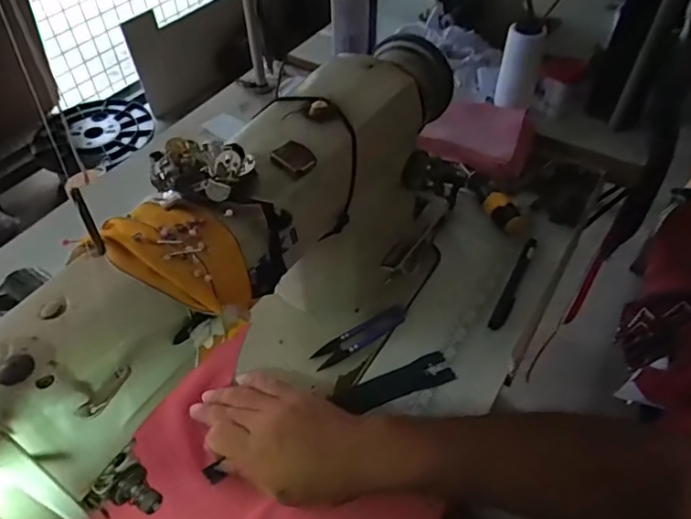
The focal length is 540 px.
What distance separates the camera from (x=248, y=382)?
46.8cm

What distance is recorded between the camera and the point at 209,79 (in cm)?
208.8

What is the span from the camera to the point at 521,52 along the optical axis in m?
0.661

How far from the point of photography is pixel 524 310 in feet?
1.793

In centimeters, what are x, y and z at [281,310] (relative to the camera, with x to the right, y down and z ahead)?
(-6.4, 5.1, 54.9)

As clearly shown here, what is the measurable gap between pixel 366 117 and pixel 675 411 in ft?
2.067

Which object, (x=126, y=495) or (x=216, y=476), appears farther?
(x=216, y=476)

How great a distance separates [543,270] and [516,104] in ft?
0.851

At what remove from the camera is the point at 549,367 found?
1238 millimetres

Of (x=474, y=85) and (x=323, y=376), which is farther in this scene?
(x=474, y=85)

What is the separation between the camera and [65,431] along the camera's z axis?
0.862ft

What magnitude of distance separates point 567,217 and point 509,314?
0.170 meters

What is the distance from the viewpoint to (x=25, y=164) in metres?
1.577

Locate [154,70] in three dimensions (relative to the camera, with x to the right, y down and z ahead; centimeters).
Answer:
(-67.8, -66.8, 191.6)

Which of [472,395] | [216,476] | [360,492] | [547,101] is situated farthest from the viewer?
[547,101]

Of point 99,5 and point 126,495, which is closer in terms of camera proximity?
point 126,495

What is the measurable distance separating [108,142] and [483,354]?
142.1 centimetres

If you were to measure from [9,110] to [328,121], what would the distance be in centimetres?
145.4

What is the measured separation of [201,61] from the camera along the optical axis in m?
2.036

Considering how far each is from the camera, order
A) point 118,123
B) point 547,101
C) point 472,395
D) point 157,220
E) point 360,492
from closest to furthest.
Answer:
1. point 157,220
2. point 360,492
3. point 472,395
4. point 547,101
5. point 118,123

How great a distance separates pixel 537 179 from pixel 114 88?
5.484 ft

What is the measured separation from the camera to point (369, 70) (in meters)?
0.463

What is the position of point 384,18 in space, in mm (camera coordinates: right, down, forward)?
(75, -466, 1047)
